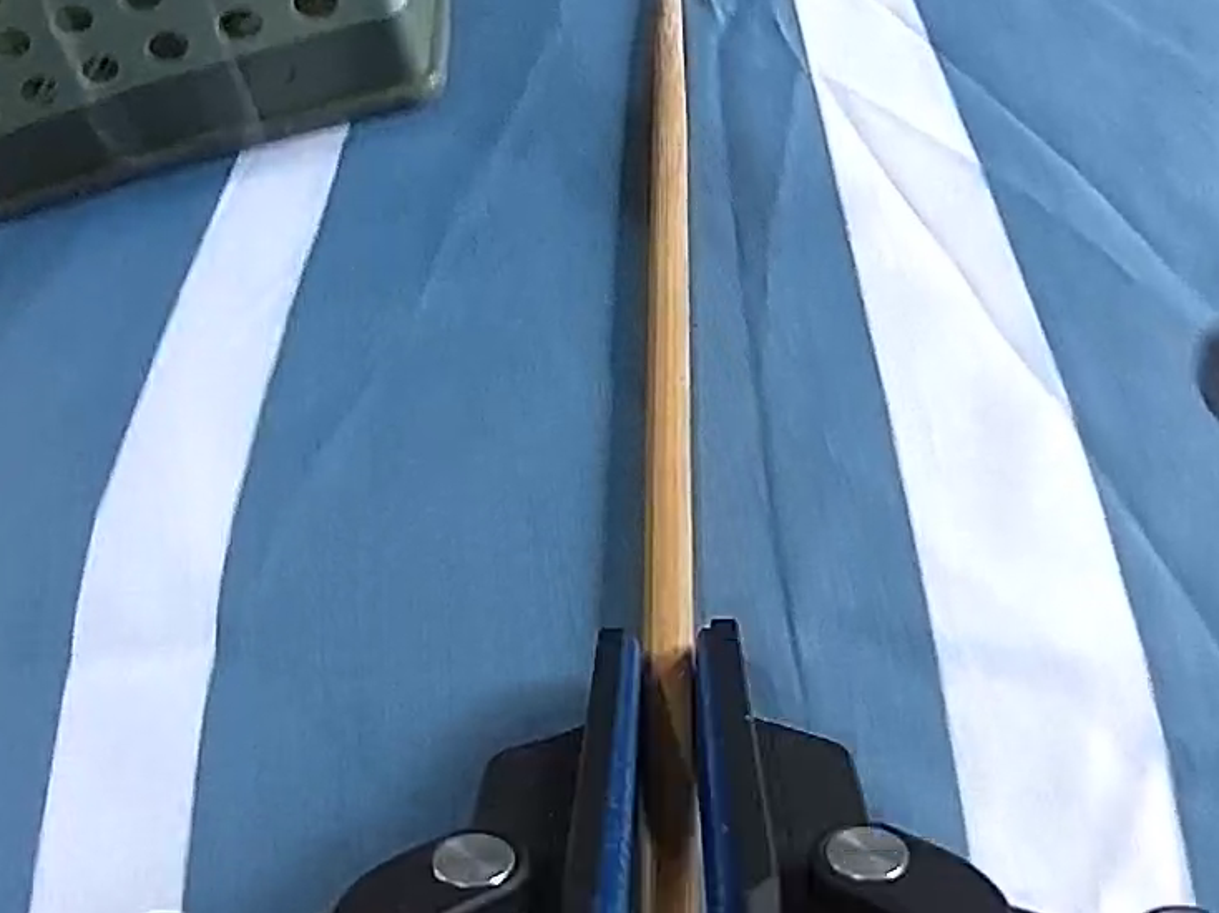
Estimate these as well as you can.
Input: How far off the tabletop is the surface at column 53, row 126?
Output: Its height is 21 millimeters.
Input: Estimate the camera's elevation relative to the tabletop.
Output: It's 127 millimeters up.
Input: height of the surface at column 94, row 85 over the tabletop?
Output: It's 28 millimeters up.
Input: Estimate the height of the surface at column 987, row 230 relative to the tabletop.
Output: It's 0 millimeters up.
